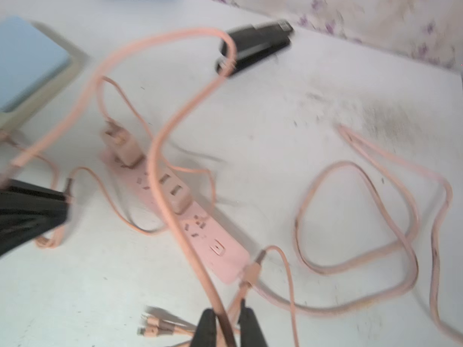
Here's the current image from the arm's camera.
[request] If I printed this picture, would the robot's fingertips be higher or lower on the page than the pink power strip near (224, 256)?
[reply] lower
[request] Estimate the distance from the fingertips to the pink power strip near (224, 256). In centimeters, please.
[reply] about 21.0 cm
